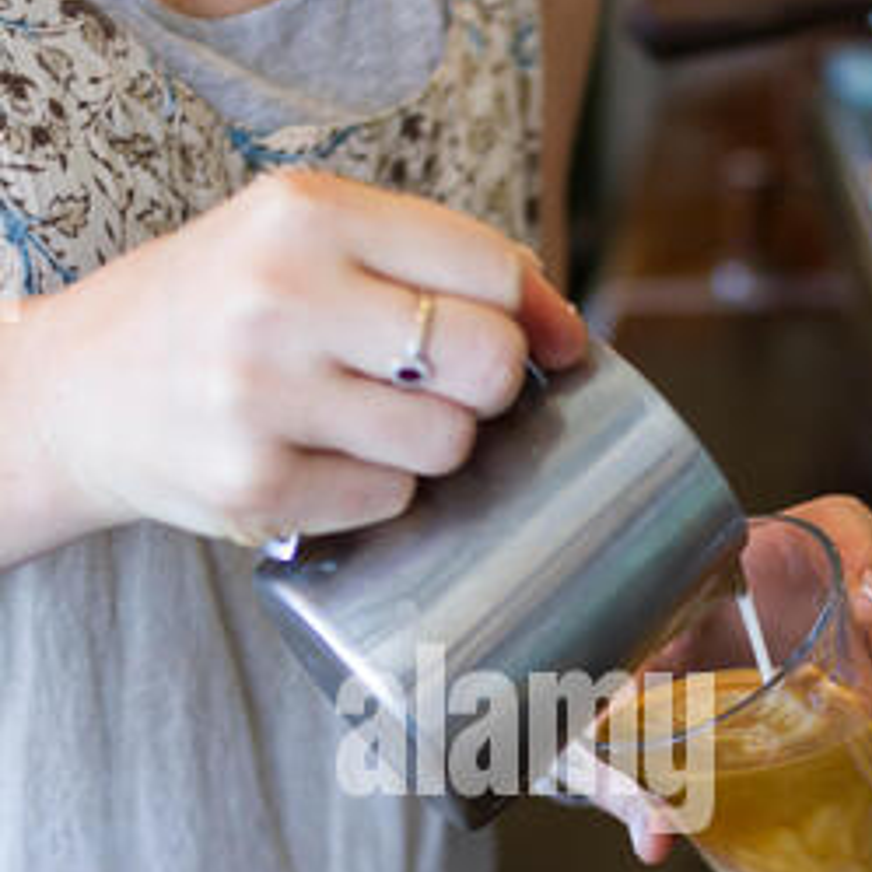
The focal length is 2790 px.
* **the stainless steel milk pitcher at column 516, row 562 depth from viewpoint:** 22.1 inches.
